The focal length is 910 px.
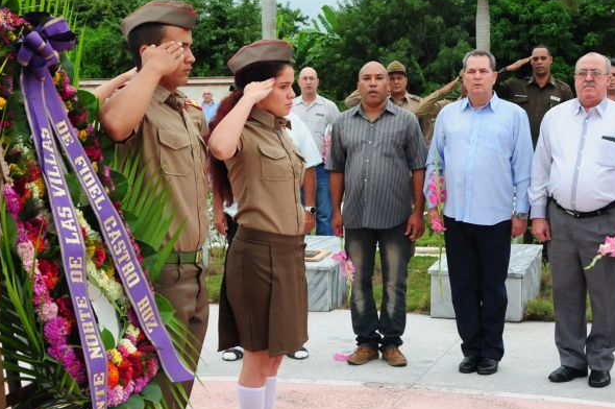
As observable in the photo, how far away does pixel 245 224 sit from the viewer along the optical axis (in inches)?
162

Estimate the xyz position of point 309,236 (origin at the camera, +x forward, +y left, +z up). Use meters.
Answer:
(9.43, -0.02, -0.33)

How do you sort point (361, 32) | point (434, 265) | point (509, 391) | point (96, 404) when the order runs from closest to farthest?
point (96, 404)
point (509, 391)
point (434, 265)
point (361, 32)

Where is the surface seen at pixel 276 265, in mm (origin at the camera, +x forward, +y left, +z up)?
(4065, 136, -270)

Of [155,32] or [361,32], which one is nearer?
[155,32]

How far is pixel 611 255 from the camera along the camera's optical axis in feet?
18.0

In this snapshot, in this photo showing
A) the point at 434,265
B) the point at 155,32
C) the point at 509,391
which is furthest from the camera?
the point at 434,265

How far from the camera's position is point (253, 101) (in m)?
3.84

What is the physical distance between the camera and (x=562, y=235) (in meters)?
5.69

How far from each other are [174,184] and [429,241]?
798 centimetres

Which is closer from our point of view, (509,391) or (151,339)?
(151,339)

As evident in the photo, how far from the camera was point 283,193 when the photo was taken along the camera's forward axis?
4.11 meters

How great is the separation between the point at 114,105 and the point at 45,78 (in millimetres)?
353

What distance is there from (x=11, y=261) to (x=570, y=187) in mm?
3842

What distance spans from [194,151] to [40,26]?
1035 millimetres

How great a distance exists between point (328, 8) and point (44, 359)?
35730 mm

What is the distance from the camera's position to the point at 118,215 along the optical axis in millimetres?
2888

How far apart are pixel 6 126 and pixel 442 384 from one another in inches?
143

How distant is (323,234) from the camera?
9.87 metres

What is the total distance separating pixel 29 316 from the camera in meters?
2.63

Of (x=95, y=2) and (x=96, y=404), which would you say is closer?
(x=96, y=404)

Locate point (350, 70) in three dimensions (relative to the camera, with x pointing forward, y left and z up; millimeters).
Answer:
(34140, -1627, 5039)

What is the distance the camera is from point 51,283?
2.68 m
